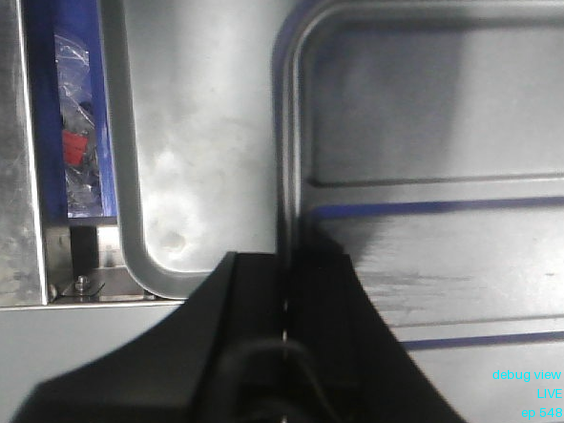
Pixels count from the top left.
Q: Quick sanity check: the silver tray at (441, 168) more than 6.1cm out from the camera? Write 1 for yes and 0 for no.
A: 1
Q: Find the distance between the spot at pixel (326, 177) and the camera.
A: Roughly 11.9cm.
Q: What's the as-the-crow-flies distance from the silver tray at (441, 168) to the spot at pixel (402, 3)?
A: Roughly 4.2cm.
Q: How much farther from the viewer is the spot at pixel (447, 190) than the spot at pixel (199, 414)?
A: Roughly 6.2cm.
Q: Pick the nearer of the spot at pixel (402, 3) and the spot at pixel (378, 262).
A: The spot at pixel (402, 3).
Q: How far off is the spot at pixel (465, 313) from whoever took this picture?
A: Roughly 14.2cm.
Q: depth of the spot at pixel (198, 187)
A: Roughly 27.6cm.
